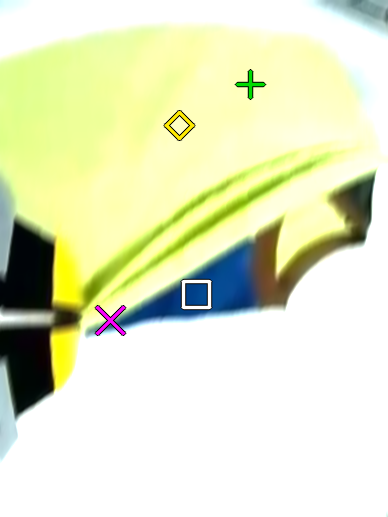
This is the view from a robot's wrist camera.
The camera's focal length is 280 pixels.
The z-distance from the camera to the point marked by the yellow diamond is 16.2 centimetres.
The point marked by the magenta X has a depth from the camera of 14.4 centimetres.
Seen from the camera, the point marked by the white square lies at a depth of 16.6 centimetres.
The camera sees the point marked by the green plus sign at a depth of 19.1 centimetres.
